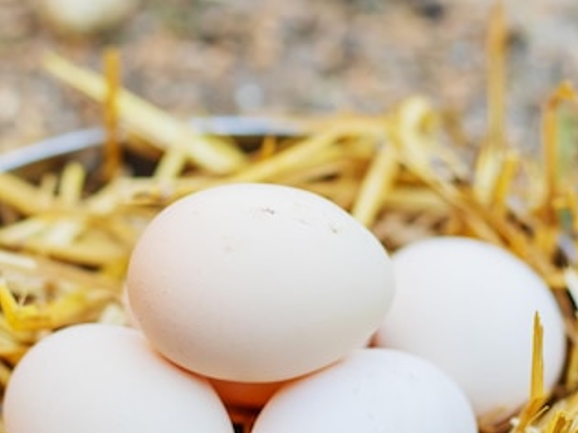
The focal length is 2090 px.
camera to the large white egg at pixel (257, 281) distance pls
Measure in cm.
The large white egg at pixel (257, 281) sits 48.7 centimeters from the camera.
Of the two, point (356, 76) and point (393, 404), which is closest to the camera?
Comparing how far point (356, 76) and point (393, 404) are from the camera, the nearer is point (393, 404).
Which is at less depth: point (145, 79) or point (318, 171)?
Of point (145, 79) and point (318, 171), nearest the camera position is point (318, 171).
